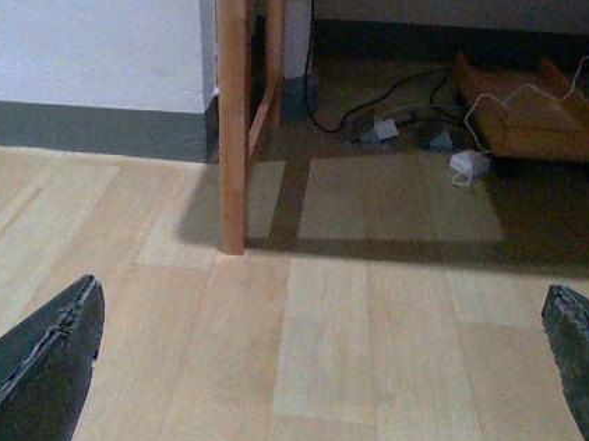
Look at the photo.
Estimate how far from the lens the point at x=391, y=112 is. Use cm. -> 142.0 cm
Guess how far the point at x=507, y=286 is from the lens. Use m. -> 0.890 m
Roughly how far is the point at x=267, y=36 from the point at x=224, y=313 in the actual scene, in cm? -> 67.5 cm
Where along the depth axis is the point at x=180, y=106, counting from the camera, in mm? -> 1175 mm
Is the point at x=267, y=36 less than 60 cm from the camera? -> Nope
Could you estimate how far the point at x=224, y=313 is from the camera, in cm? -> 81.2 cm
